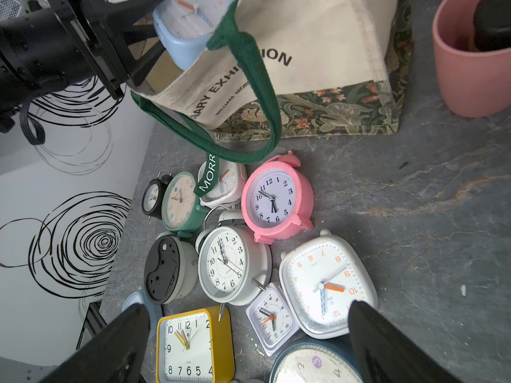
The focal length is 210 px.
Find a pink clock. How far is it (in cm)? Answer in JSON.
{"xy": [277, 194], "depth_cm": 32.0}
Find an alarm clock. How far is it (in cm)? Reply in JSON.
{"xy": [325, 278], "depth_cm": 23.9}
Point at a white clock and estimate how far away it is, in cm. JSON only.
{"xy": [234, 258], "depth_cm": 32.0}
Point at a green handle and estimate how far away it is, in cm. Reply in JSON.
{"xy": [234, 39], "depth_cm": 15.6}
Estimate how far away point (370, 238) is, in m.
0.253
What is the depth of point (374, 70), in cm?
18.9
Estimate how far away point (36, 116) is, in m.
0.574
